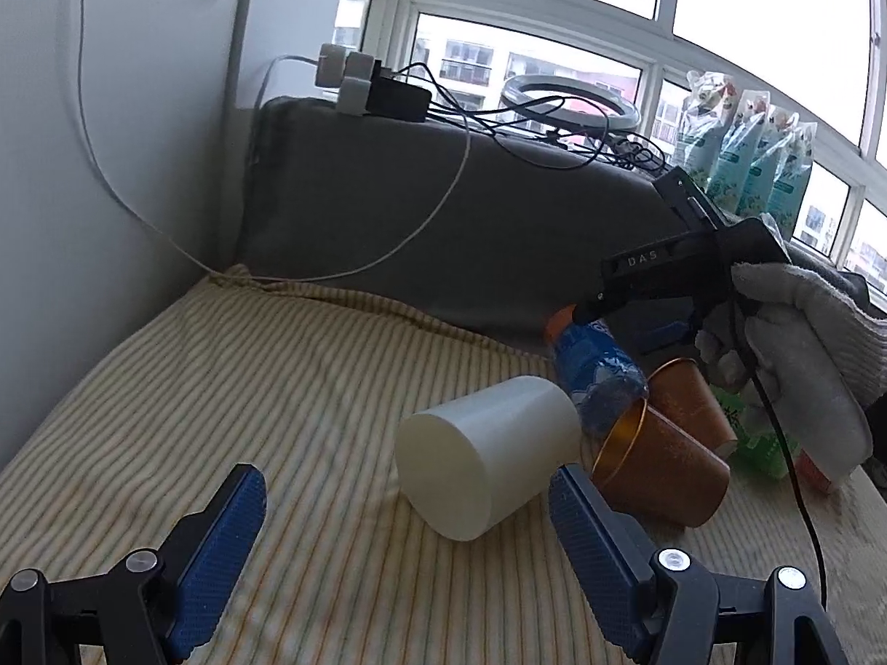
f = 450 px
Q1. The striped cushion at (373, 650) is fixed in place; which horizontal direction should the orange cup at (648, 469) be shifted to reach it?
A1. Left.

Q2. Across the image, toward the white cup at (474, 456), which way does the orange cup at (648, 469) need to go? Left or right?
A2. Left.

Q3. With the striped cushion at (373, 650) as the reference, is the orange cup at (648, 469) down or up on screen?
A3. Up.

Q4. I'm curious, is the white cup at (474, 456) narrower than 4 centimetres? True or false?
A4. False.

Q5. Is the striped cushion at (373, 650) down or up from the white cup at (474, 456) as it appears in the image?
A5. Down.

